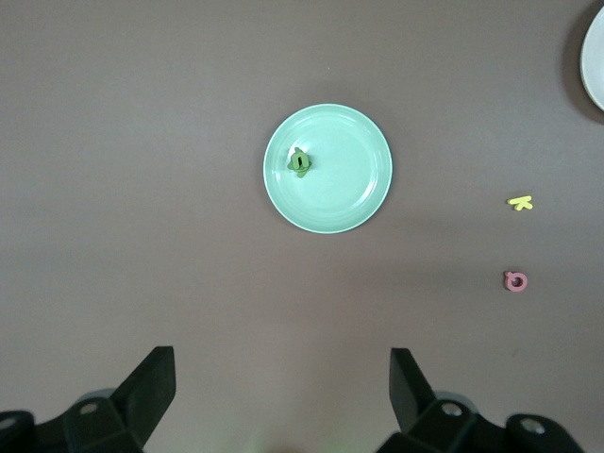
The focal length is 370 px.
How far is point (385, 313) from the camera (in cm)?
62.9
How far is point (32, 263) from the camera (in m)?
0.651
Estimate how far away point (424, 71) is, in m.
0.561
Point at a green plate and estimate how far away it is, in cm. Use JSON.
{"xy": [354, 156], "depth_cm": 58.4}
